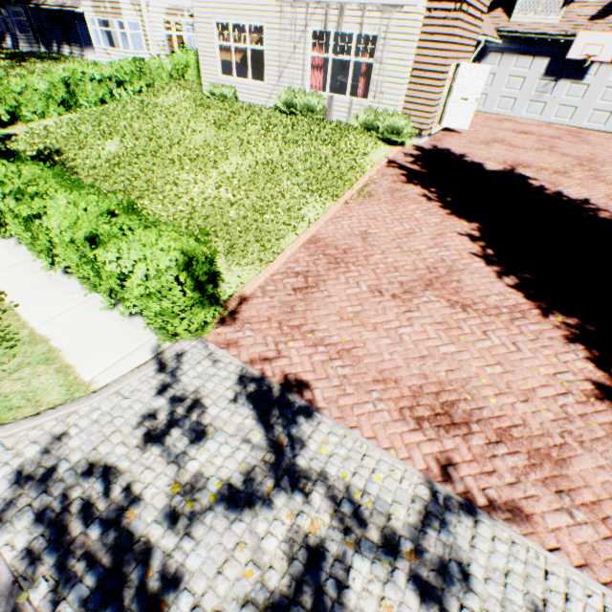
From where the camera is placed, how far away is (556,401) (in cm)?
461

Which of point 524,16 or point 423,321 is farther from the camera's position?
point 524,16

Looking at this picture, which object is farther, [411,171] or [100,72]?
[100,72]

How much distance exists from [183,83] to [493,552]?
21873 mm

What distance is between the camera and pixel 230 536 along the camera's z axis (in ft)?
10.6

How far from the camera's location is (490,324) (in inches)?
222

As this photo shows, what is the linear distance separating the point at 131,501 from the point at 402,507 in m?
3.09

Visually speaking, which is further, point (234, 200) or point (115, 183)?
point (115, 183)

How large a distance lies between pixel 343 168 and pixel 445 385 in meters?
7.87

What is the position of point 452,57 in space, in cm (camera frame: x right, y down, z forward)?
(515, -871, 1074)

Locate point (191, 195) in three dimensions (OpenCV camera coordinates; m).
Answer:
(-3.29, -3.18, 8.80)

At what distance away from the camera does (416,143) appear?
39.9 feet

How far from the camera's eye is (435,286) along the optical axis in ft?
20.7

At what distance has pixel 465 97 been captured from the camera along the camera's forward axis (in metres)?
12.7

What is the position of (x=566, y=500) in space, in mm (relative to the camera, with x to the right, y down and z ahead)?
(3172, 2369, 3725)

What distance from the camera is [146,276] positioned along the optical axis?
4.25m

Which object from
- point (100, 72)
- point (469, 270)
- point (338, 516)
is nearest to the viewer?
point (338, 516)

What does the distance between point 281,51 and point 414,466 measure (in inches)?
604

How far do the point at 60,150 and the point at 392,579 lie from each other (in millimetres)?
14926

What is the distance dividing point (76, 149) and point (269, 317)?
427 inches

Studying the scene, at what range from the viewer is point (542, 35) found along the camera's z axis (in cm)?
1492

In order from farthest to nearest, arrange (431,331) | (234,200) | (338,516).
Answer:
(234,200)
(431,331)
(338,516)

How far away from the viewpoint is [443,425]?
436cm
